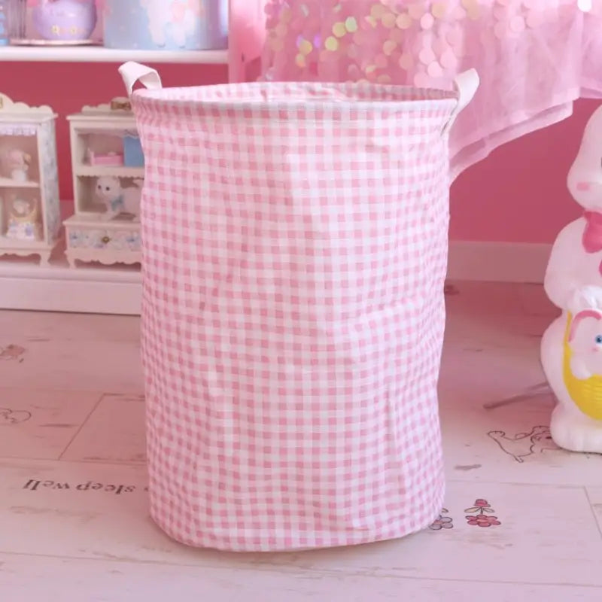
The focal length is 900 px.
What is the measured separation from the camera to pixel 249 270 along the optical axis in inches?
37.6

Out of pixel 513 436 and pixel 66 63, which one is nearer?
pixel 513 436

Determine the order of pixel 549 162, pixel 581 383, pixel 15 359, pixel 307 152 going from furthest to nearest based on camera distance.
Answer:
pixel 549 162, pixel 15 359, pixel 581 383, pixel 307 152

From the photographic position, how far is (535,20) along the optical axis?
49.3 inches

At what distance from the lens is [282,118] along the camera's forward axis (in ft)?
2.99

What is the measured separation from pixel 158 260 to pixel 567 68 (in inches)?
25.4

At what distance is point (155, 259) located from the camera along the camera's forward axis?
1.02 m

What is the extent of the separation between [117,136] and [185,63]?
0.24 meters

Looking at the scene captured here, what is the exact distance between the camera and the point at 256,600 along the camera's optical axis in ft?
3.23

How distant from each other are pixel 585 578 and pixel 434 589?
0.58 feet

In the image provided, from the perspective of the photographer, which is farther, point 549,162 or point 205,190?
point 549,162

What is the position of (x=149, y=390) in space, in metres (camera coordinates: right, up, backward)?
(-0.18, -0.11, -1.08)

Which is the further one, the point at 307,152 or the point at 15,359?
the point at 15,359

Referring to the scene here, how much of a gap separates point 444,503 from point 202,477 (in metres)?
0.34

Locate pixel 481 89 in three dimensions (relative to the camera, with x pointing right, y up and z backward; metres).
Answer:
(0.26, 0.31, -1.30)

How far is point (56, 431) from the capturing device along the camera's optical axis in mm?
1366

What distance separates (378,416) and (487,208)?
3.71ft

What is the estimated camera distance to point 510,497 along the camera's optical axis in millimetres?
1188

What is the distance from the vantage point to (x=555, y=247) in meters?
1.31

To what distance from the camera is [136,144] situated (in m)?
1.81

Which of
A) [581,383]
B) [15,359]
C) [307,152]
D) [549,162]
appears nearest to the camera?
[307,152]

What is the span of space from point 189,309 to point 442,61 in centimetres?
57

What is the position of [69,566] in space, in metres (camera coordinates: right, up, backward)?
(-0.27, -0.31, -1.04)
